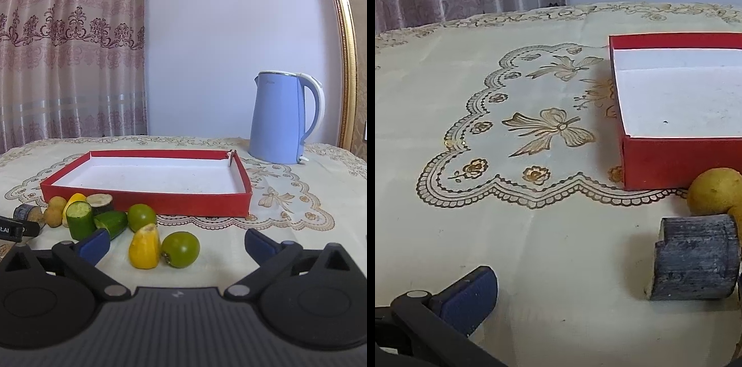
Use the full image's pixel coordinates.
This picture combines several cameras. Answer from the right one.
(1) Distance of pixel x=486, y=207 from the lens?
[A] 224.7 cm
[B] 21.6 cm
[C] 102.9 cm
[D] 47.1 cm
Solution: B
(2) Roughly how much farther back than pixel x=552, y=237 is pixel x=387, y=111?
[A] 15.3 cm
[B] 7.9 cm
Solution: A
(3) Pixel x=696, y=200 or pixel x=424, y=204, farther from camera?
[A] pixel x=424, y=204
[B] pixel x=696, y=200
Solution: A
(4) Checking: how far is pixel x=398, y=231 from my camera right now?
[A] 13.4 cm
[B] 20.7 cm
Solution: B
